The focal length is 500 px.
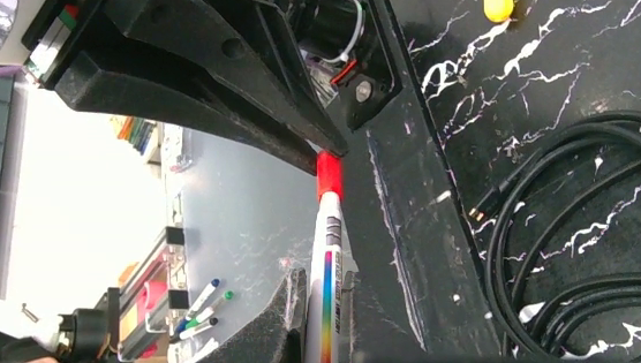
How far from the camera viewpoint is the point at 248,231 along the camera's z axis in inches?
24.85

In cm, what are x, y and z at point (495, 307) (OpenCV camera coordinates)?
(11.0, 7.9, 30.2)

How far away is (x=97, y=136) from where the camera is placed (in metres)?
2.638

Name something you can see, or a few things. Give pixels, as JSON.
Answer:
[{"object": "coiled black cable", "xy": [604, 302]}]

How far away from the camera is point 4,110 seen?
95.40 inches

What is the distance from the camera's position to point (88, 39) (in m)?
0.178

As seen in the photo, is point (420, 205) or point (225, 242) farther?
point (225, 242)

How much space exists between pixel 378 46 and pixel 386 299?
230 mm

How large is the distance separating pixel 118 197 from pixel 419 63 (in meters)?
2.373

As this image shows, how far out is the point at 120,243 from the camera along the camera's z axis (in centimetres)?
241.3

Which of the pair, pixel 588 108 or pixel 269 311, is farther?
pixel 588 108

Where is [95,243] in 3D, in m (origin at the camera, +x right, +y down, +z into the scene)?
(-1.030, 0.289, 2.346)

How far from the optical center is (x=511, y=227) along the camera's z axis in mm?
318

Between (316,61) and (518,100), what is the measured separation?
0.744 ft

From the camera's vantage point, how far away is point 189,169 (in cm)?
84.7

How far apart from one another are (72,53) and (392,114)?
0.304 m

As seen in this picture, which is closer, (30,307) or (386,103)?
(386,103)

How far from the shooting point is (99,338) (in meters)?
0.932
